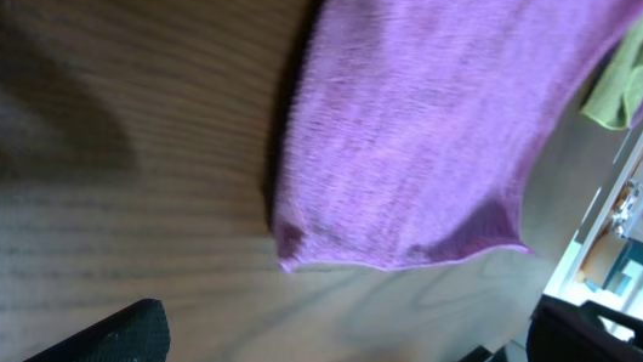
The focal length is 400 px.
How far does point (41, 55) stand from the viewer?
9.4 centimetres

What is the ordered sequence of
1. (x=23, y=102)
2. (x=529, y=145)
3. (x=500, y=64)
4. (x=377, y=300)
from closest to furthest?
(x=23, y=102) < (x=500, y=64) < (x=377, y=300) < (x=529, y=145)

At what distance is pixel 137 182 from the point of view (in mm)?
123

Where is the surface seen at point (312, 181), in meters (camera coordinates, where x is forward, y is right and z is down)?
(0.175, -0.004, 0.000)

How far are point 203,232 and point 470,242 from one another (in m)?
0.234

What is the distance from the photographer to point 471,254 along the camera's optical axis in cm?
30.5

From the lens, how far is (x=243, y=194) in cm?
15.4

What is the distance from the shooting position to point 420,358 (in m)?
0.430

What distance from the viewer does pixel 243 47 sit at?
5.04 inches

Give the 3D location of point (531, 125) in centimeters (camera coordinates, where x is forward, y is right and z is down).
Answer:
(33.4, 18.5, -4.8)

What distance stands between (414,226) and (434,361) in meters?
0.301

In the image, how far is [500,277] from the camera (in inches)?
21.23

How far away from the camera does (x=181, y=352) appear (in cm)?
16.8

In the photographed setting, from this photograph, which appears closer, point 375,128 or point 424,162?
point 375,128

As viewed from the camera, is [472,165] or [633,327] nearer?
[472,165]

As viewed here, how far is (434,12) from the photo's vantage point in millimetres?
185

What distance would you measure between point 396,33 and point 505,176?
0.216 m

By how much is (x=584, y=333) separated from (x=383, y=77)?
0.443 feet

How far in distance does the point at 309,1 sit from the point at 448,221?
0.210 meters

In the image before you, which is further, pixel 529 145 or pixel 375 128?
pixel 529 145

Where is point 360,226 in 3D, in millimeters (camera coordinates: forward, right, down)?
(218, 22, 25)

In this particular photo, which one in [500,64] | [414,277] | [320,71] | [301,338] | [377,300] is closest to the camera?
[320,71]

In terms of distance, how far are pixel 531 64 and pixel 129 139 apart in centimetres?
28.4
